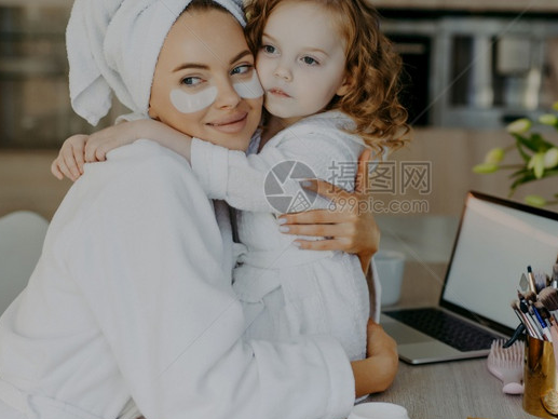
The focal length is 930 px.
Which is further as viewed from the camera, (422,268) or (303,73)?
(422,268)

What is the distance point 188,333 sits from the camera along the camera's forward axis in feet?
3.36

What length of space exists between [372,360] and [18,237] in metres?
0.91

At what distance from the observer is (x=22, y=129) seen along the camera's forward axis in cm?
370

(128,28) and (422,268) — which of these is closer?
(128,28)

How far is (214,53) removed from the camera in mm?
1130

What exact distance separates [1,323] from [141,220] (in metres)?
0.27

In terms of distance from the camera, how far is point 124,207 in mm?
1050

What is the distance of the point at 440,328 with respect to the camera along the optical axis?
155cm

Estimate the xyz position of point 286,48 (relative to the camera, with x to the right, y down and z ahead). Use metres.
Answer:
(0.01, -0.21, 1.21)

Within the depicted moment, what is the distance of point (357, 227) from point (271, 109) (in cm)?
19

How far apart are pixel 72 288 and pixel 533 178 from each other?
1.10 meters

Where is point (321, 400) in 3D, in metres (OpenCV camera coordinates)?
(0.05, 0.22, 1.09)

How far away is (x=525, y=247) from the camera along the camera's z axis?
145cm

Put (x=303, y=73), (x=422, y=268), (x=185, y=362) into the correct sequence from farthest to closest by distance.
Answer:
(x=422, y=268), (x=303, y=73), (x=185, y=362)

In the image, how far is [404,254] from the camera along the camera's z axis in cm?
202

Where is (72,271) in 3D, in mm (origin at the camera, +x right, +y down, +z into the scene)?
(-229, 69, 1064)

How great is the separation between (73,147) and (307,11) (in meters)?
0.35

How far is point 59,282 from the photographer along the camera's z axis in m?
1.10

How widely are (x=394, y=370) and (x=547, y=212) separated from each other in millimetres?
385

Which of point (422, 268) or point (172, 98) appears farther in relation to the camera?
point (422, 268)

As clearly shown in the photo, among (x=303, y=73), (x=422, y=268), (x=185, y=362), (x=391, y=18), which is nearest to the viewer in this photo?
(x=185, y=362)

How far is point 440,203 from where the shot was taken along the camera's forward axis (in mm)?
2684
